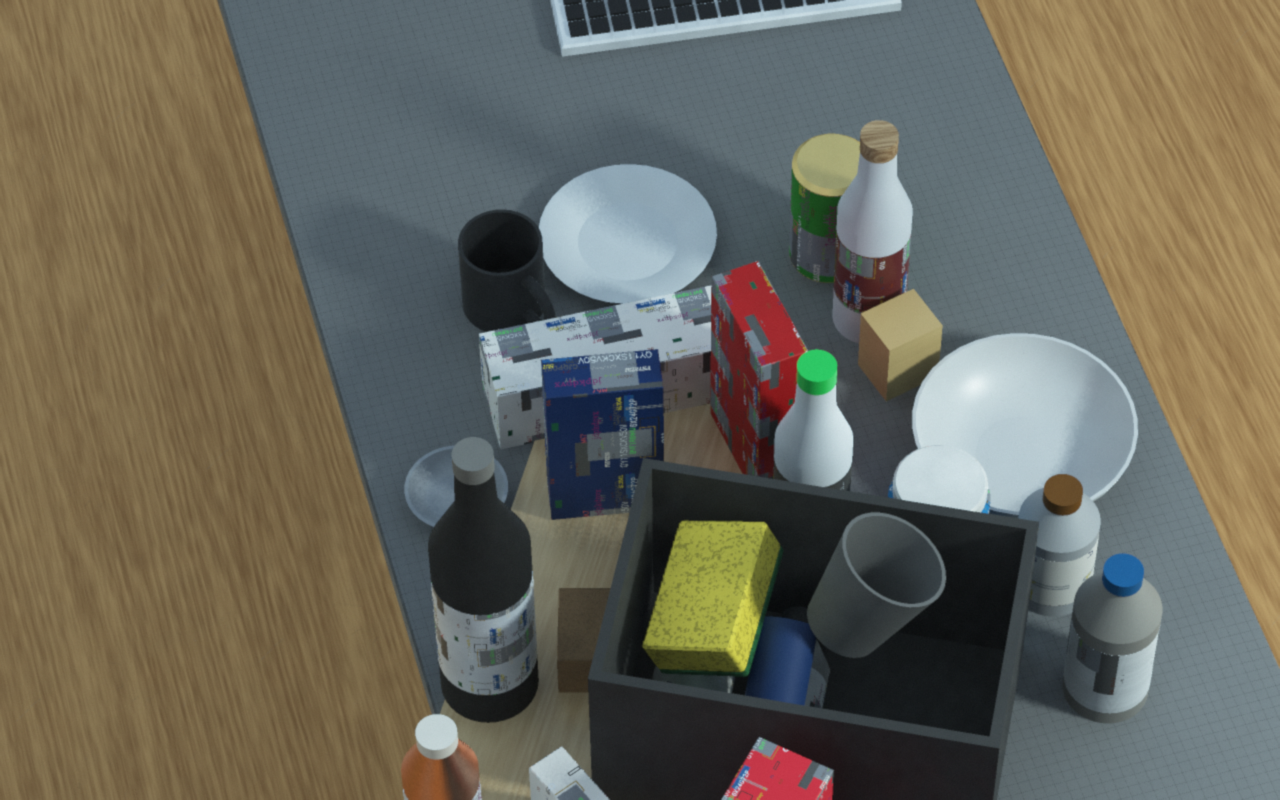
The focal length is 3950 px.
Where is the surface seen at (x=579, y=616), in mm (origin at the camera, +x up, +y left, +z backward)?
(-166, 46, -3031)

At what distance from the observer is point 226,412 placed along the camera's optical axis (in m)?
4.06

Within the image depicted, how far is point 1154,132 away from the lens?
4.27m

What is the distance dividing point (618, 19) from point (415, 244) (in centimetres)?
29.1

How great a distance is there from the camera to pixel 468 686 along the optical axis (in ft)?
9.82

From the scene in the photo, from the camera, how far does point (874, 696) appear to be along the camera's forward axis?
3037 mm

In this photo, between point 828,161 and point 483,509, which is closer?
point 483,509

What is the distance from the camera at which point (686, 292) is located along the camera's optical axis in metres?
3.19

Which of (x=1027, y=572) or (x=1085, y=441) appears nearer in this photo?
(x=1027, y=572)

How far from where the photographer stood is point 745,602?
2907mm

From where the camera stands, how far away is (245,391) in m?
4.08

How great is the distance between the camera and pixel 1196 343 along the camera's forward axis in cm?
410.3

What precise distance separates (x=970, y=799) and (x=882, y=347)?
0.44 meters

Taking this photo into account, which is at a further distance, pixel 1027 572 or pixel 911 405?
pixel 911 405

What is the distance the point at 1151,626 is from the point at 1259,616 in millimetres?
989

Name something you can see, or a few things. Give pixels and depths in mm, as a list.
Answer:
- cylinder (782,661): 2920 mm

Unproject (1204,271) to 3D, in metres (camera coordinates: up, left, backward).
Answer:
(0.135, -0.595, -4.160)

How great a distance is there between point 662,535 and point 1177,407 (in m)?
1.16
